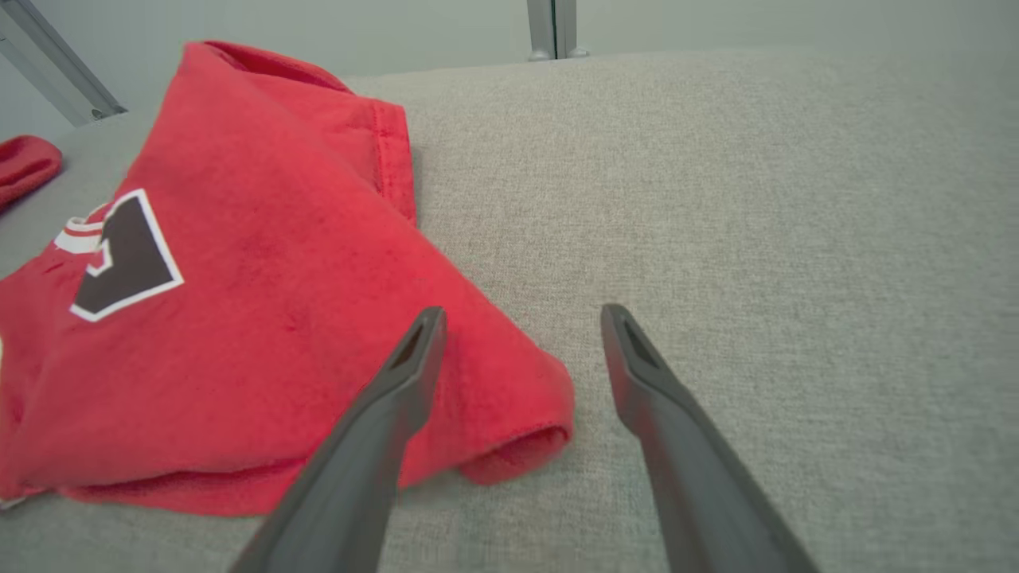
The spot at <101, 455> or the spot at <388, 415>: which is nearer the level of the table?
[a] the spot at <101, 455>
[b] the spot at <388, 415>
[a] the spot at <101, 455>
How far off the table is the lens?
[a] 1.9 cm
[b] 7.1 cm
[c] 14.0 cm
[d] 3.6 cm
[c] 14.0 cm
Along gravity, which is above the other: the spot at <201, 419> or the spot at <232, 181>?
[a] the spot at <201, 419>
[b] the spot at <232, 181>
[b] the spot at <232, 181>
